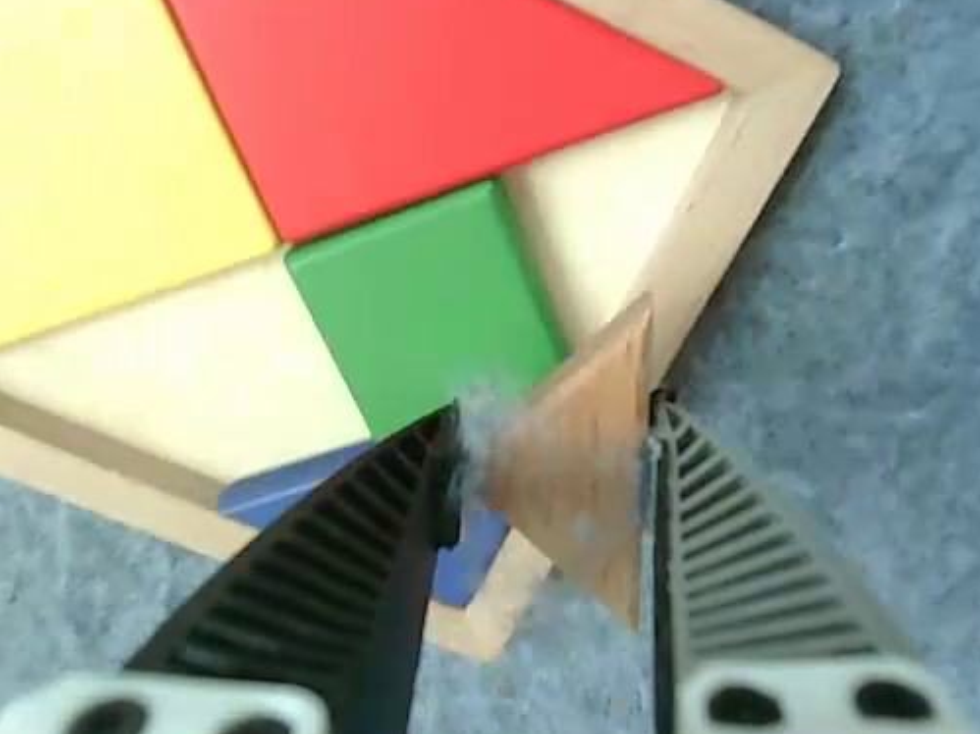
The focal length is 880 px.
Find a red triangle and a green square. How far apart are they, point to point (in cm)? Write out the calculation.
Red triangle: at (376, 34), depth: about 12.3 cm
Green square: at (425, 303), depth: about 13.9 cm
Difference across the image: about 3.8 cm
Depth difference = 13.9 - 12.3 = 1.6 cm
Straight-line distance = sqrt(difference across the image^2 + depth difference^2) = sqrt(3.8^2 + 1.6^2) = 4.1 cm
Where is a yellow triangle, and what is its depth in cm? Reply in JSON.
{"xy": [81, 136], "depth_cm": 13.2}
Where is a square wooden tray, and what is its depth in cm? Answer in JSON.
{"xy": [768, 93], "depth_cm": 12.4}
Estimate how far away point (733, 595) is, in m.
0.088
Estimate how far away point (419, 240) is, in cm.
13.4
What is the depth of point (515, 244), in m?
0.135
